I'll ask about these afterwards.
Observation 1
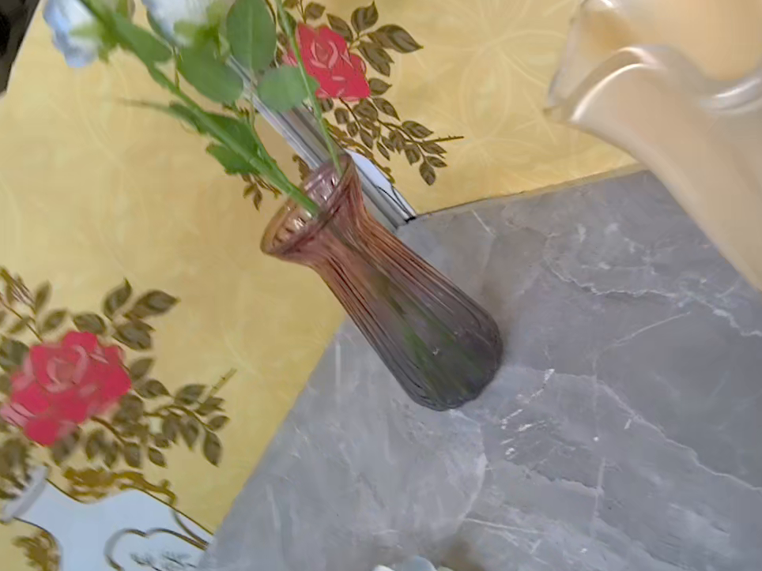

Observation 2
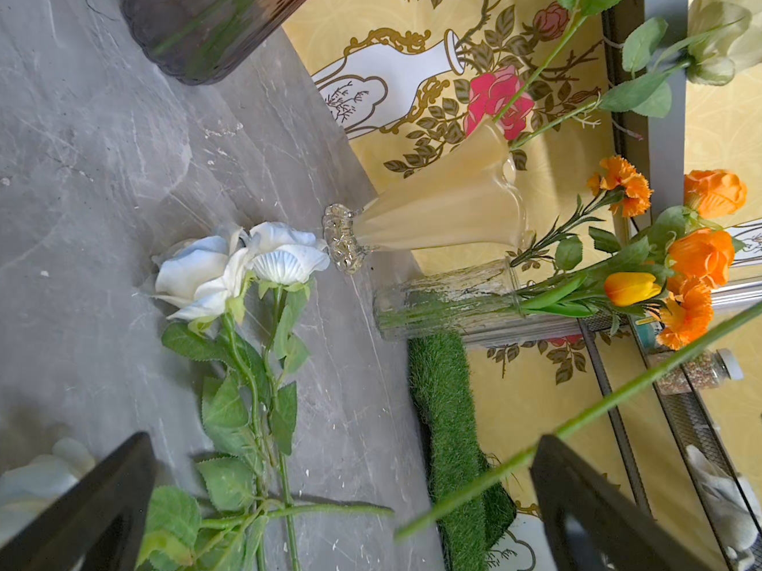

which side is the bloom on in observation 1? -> left
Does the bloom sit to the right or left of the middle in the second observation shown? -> right
